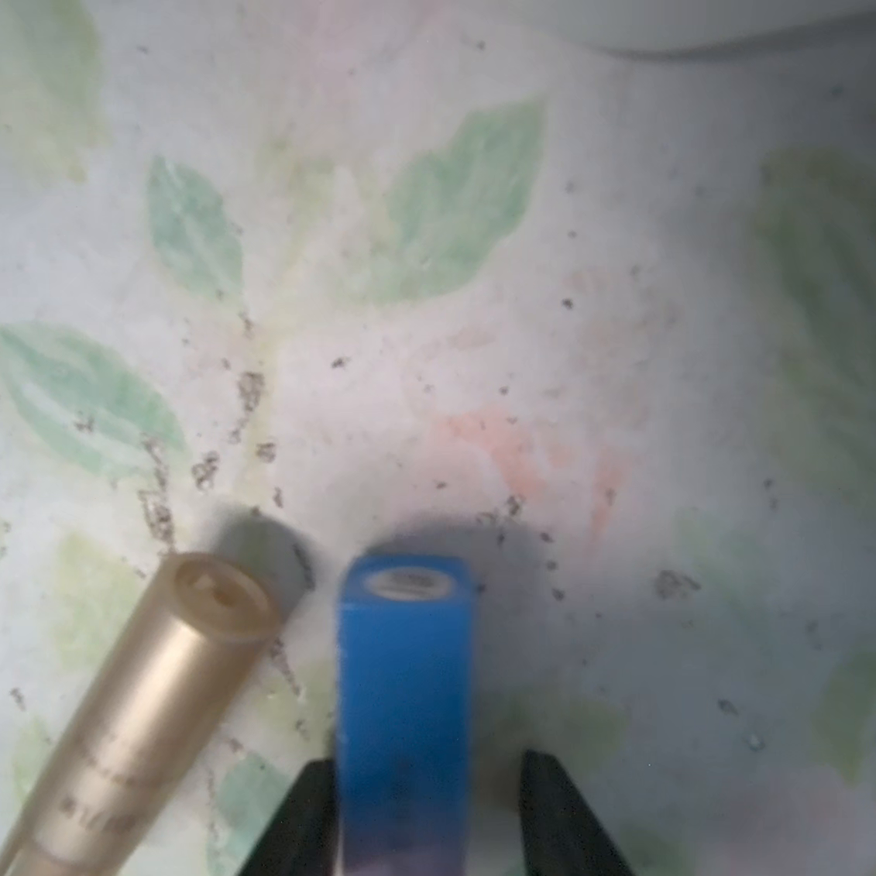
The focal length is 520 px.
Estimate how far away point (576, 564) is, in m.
0.089
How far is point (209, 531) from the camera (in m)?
0.092
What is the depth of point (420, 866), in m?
0.077
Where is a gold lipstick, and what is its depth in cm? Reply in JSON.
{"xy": [204, 621], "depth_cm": 7.7}
